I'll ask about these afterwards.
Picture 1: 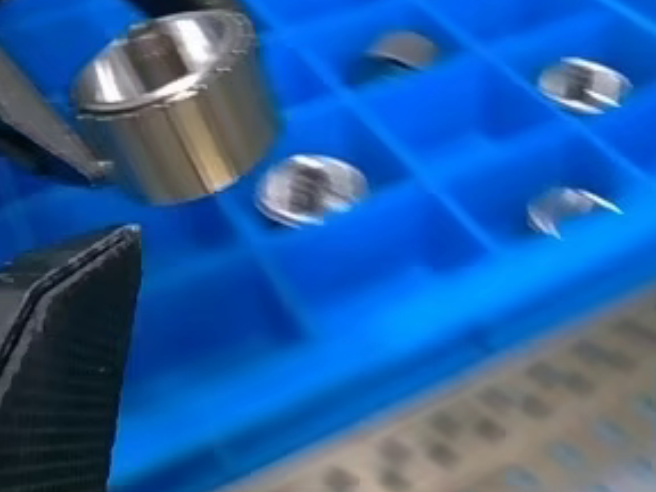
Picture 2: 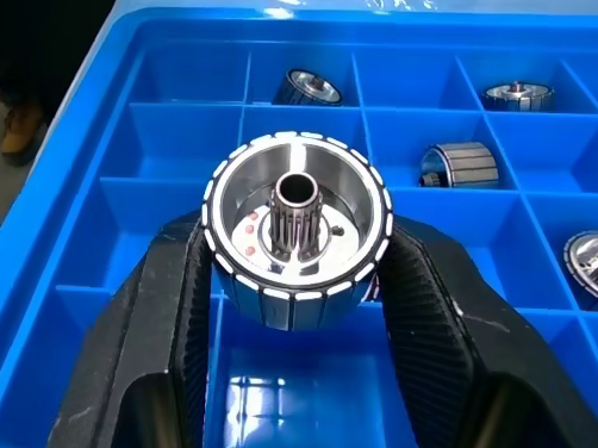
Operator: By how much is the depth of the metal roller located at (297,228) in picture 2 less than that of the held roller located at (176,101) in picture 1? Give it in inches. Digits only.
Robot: 3
